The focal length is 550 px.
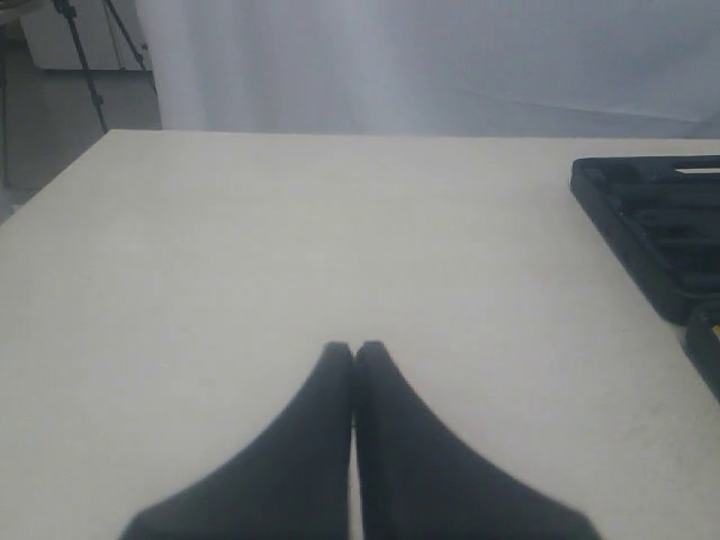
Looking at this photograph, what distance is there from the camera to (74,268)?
447 millimetres

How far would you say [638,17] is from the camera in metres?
0.856

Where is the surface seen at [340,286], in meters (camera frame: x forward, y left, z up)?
(0.421, 0.013, -0.031)

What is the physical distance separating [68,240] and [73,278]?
2.38 inches

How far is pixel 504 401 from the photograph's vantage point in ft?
1.063

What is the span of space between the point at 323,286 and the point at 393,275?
56 millimetres

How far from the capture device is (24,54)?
346.4cm

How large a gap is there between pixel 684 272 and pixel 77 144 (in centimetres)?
259.8

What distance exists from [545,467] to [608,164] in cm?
32.6

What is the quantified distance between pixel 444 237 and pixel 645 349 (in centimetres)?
17.6

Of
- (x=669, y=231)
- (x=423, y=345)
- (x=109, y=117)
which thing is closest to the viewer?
(x=423, y=345)

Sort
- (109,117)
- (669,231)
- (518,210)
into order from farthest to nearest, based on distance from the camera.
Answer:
(109,117) → (518,210) → (669,231)

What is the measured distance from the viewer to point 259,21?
88.6cm

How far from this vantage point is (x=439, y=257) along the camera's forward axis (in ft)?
1.478

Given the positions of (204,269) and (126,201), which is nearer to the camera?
(204,269)

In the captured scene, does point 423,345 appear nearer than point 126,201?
Yes

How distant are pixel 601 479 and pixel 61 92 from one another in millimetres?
3358

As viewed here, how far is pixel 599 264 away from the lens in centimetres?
43.5

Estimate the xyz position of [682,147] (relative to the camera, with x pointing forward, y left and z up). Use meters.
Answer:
(0.624, -0.362, 0.108)

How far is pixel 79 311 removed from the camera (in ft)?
1.324

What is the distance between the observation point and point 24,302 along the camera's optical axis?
413 mm

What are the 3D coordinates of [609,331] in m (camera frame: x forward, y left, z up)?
(0.371, -0.167, -0.057)

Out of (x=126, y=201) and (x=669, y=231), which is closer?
(x=669, y=231)
